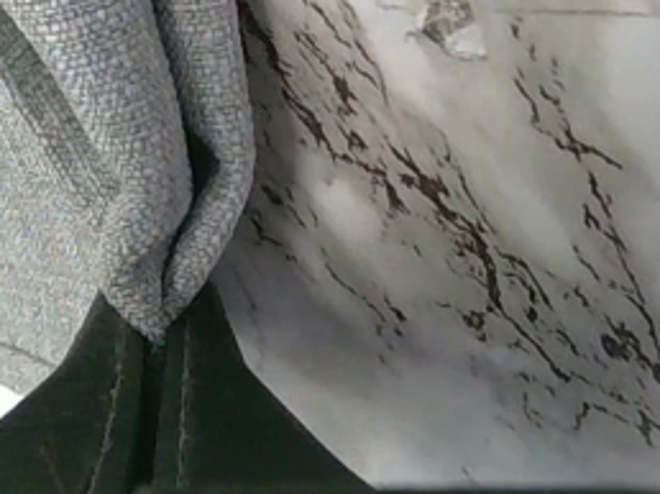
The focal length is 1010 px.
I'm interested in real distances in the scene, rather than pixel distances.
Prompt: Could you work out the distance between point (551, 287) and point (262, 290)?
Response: 1.7 in

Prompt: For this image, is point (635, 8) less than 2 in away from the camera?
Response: No

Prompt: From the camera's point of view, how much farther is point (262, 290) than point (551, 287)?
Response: 1.1 in

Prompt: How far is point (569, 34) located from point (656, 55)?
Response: 0.3 in

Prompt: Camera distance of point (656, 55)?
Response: 3.7 in

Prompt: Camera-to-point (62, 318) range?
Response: 6.7 in

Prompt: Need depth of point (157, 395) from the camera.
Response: 4.0 in

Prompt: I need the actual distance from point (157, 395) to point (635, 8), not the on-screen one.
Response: 2.3 in

